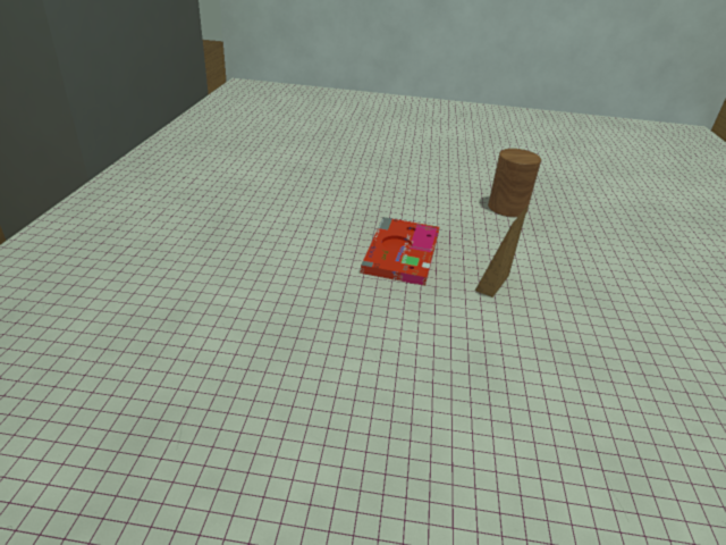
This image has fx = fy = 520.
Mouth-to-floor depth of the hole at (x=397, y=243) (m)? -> 0.004 metres
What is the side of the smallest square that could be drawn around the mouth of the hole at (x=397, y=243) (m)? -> 0.029 metres
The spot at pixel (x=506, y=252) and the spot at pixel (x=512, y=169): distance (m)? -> 0.152 metres
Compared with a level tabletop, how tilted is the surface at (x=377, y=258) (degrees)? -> 0 degrees
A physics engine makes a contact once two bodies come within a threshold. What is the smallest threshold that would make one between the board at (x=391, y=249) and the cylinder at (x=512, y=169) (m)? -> 0.089 metres
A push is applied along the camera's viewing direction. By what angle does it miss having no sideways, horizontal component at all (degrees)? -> 56 degrees
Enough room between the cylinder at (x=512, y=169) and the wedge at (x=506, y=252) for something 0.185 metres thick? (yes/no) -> no
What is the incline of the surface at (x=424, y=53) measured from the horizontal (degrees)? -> 90 degrees
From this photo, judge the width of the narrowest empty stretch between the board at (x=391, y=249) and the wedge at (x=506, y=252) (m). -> 0.042 metres
